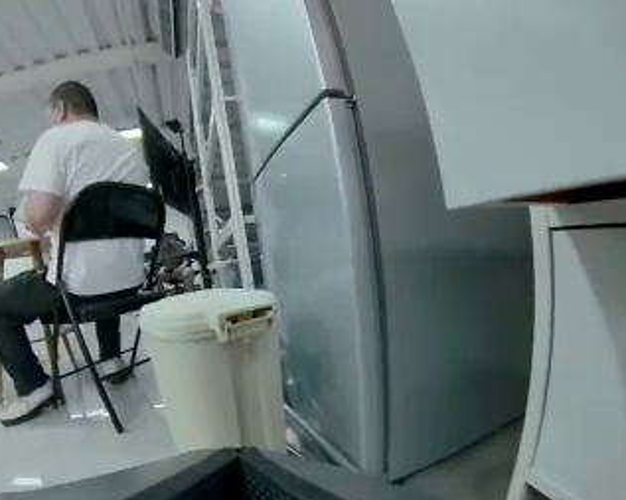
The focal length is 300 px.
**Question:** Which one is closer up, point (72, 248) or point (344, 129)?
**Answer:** point (344, 129)

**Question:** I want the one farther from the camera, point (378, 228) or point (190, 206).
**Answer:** point (190, 206)

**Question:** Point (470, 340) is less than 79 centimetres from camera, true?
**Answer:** yes

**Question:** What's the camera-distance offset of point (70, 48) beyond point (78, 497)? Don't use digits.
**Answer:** two hundred nine centimetres

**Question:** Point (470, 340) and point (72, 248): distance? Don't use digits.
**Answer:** one hundred five centimetres

